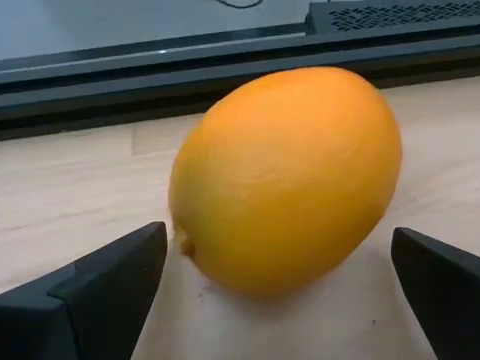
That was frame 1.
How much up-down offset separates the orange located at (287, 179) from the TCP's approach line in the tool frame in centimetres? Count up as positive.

2.9

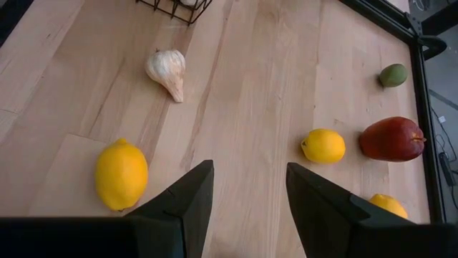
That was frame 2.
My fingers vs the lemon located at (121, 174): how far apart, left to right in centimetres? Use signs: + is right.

-11.3

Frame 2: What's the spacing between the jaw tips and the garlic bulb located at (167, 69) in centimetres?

20.7

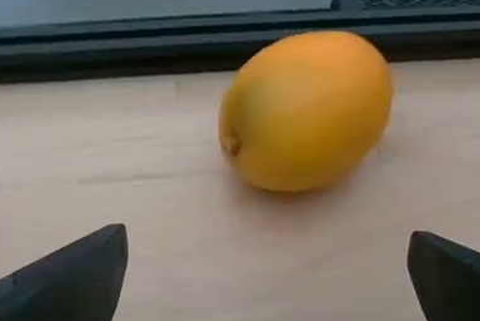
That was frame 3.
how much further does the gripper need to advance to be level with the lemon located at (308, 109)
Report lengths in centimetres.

4.6

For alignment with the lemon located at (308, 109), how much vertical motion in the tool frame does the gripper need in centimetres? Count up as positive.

2.6

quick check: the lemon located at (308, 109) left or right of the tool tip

right

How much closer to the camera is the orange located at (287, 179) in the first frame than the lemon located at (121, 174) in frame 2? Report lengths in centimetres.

14.0

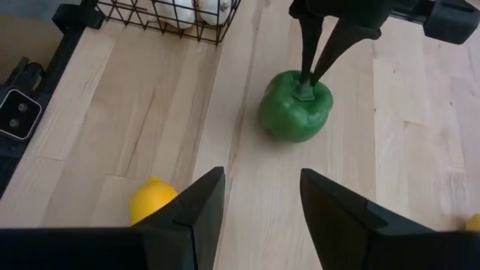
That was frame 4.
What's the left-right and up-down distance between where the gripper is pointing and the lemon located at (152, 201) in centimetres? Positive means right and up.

[-9.3, -8.0]

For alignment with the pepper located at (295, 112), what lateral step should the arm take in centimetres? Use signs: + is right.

4.4

